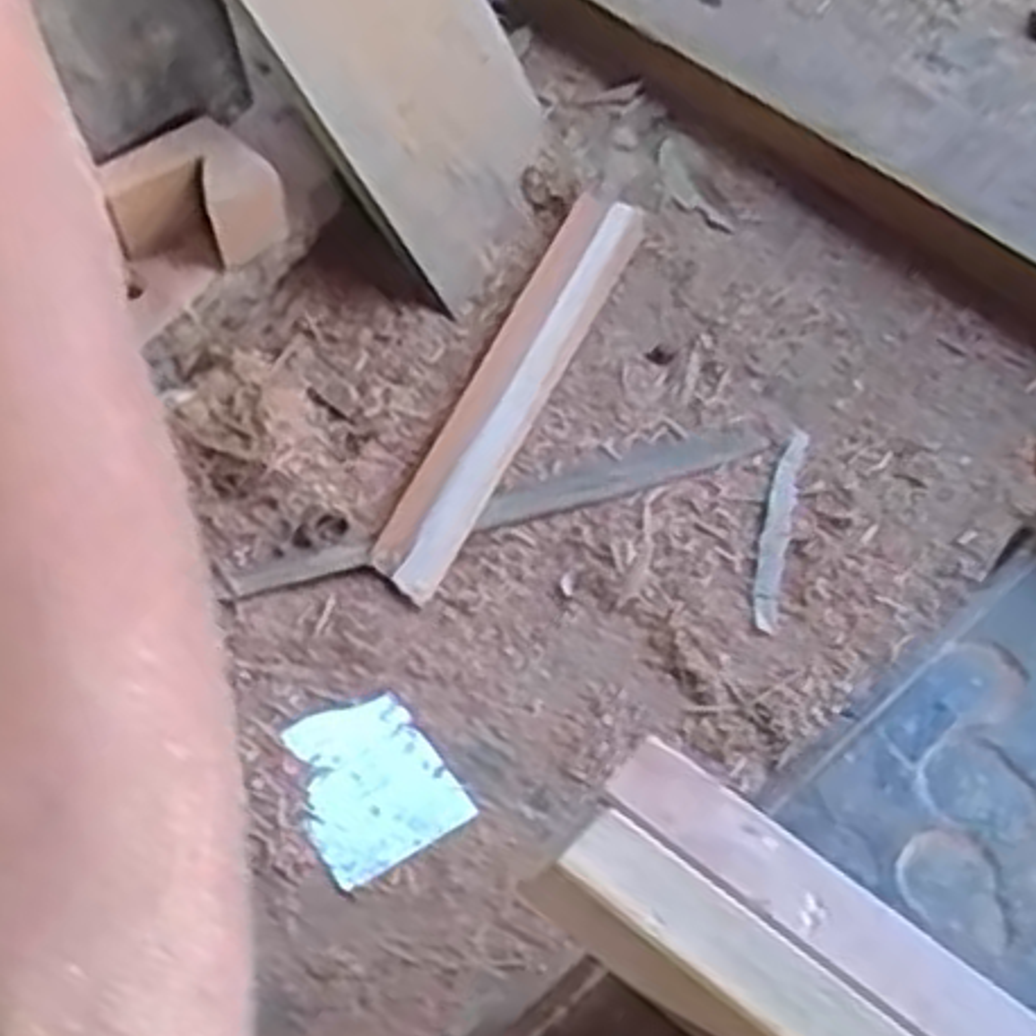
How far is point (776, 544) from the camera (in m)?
1.108
